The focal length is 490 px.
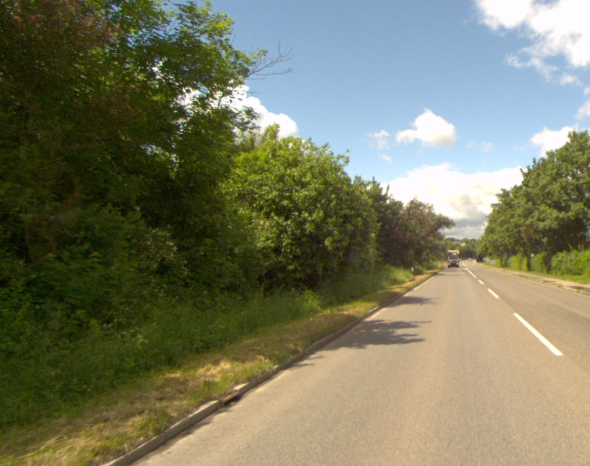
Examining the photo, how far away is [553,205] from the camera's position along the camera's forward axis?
43302 mm

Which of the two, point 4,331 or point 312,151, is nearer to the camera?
point 4,331

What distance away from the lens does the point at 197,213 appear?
1505 centimetres

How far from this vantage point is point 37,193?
362 inches

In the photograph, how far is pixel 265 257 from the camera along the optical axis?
17.9 metres

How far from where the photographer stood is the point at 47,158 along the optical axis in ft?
30.6

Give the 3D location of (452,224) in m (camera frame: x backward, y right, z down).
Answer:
(-68.99, 23.04, -1.49)

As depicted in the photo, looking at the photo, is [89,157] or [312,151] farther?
[312,151]

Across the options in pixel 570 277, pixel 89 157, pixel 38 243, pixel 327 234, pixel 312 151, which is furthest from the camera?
pixel 570 277

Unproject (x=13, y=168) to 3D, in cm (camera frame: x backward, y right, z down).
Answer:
(-967, -410, -97)

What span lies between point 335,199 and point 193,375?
1087 centimetres

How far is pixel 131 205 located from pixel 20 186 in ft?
18.5

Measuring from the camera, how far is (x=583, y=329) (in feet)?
32.8

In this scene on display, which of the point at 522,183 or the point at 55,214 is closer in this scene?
the point at 55,214

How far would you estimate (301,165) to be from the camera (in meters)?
19.7

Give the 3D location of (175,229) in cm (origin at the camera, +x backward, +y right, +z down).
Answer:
(-1433, -275, -5)

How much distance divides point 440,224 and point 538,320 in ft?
197

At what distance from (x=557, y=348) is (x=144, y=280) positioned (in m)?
8.83

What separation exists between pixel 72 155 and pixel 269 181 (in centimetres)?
1225

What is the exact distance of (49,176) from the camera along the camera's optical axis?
33.6ft

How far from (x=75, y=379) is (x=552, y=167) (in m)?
45.6

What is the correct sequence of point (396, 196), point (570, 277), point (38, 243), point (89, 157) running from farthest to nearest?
point (396, 196), point (570, 277), point (89, 157), point (38, 243)

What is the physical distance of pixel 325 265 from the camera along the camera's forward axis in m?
18.5
